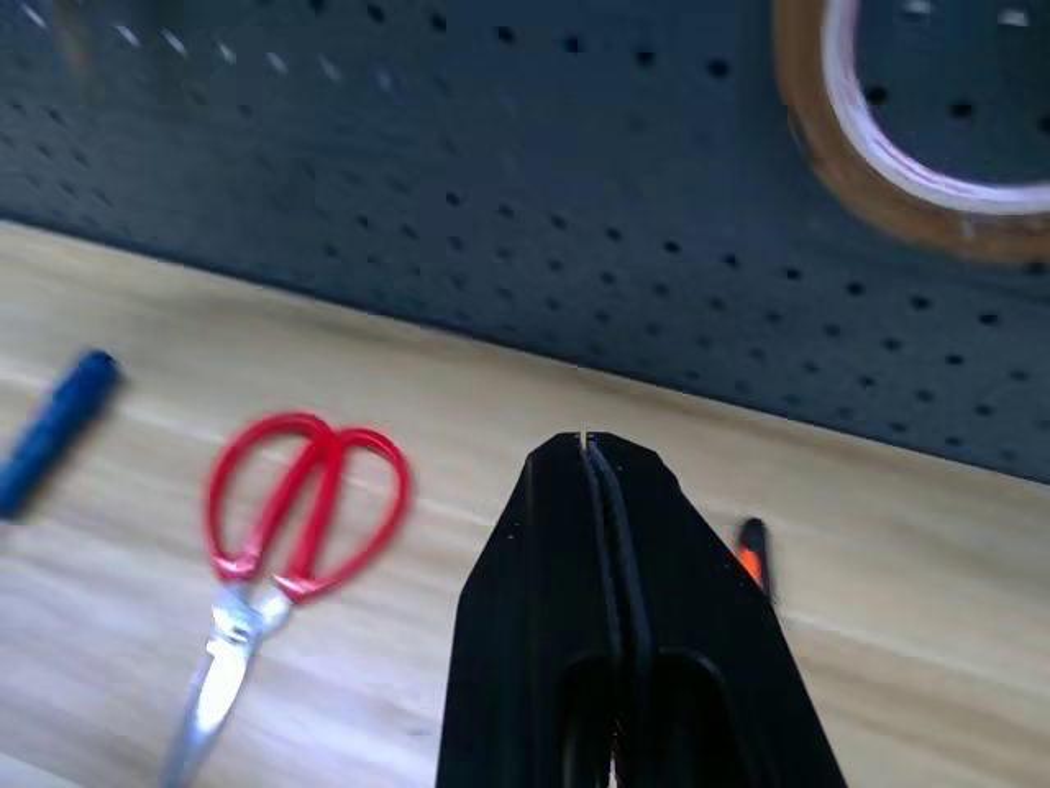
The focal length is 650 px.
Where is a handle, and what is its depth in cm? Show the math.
Pixel: (325, 450)
Endpoints: (212, 479), (393, 534)
Size in the image = sqrt((393 - 212)**2 + (534 - 479)**2) = 189 px
Real size ~ 8.9 cm
Depth = focal length * real size / size in the image = 650 * 8.9 / 189 = 30.6 cm
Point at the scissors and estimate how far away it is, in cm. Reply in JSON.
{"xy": [246, 624], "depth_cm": 25.9}
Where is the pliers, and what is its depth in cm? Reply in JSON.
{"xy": [620, 655], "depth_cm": 5.9}
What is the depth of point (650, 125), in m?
0.222
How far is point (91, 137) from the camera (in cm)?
33.1
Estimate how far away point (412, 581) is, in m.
0.274
